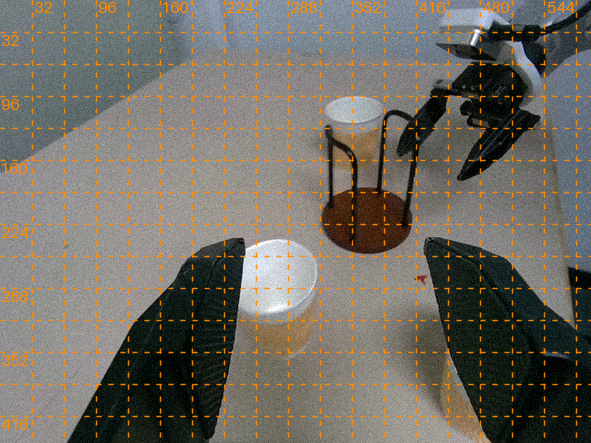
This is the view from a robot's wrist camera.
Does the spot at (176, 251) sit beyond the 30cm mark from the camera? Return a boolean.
true
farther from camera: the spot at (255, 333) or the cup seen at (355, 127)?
My answer is the cup seen at (355, 127).
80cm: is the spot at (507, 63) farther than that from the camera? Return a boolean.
false
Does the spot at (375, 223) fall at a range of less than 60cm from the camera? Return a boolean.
true
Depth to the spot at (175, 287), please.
That's 7cm.
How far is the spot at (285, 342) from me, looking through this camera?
It's 30cm away.
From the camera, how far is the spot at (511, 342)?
Approximately 6cm.
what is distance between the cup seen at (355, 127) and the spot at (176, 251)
Roughly 26cm in a straight line.
